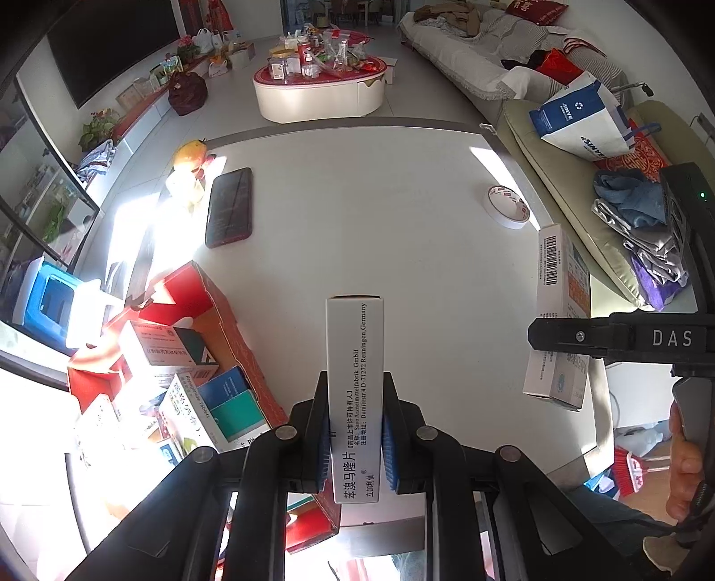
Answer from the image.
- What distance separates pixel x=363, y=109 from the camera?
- 112 centimeters
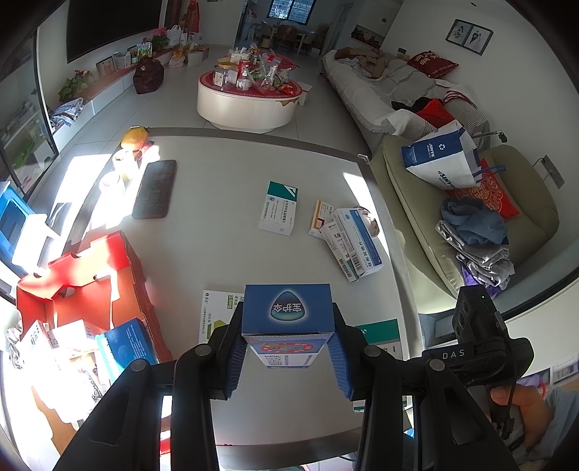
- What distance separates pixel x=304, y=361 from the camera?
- 14 centimeters
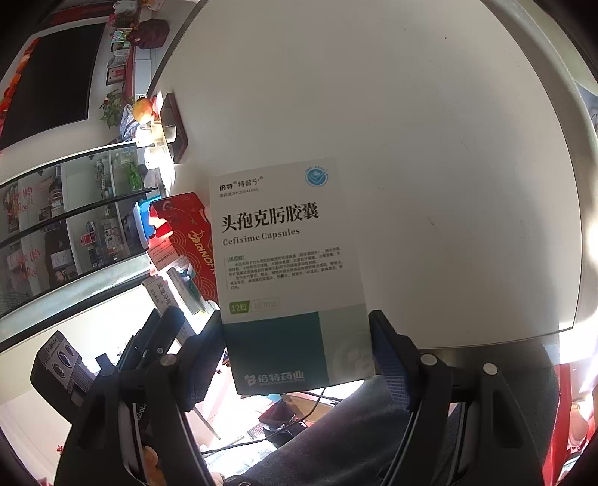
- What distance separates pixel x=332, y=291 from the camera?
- 11 centimeters
